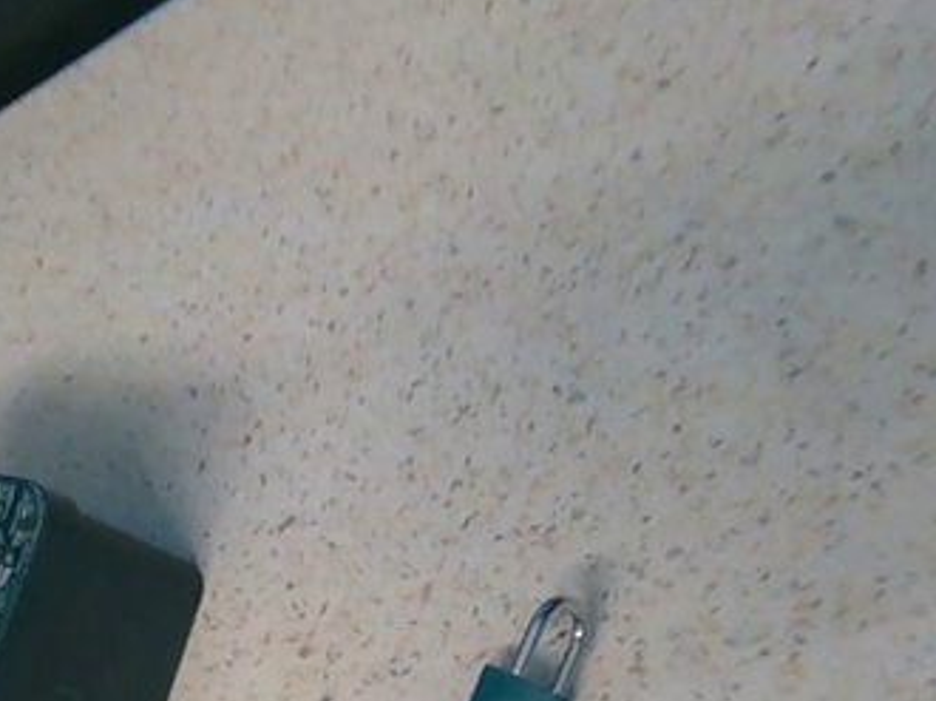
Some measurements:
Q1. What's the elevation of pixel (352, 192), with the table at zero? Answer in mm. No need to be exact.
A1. 0 millimeters.

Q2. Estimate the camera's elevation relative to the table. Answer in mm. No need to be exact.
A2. 274 millimeters.

